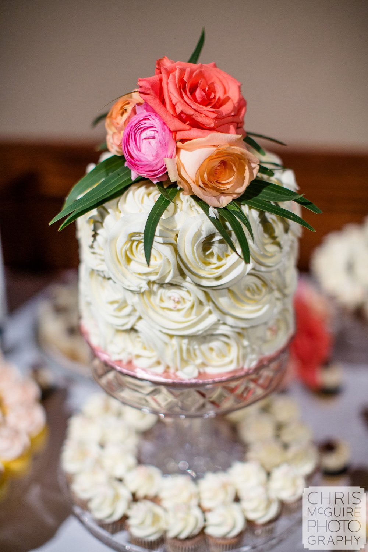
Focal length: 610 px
(1) I need to know which of the coral rose at (194, 99) and the mini cupcake at (110, 505) is farther from the camera.
Solution: The mini cupcake
(2) The coral rose at (194, 99) from the blurred cupcake in background at (146, 524), distance (cm)?
Solution: 34.5 centimeters
(3) distance from camera to the blurred cupcake in background at (146, 524) (cm)?
Solution: 51.0 centimeters
(4) Which sits further from the lens, the white rosette frosted cake at (185, 232) or the spot at (193, 427)?
Solution: The spot at (193, 427)
(5) In this picture, how far from the camera is the spot at (75, 374) (cm)?
Solution: 69.3 centimeters
(6) What's the depth of the spot at (232, 264) in this frame (cm)?
Solution: 41.8 centimeters
(7) Depth to the spot at (176, 390), please. Use cm.
Solution: 45.8 centimeters
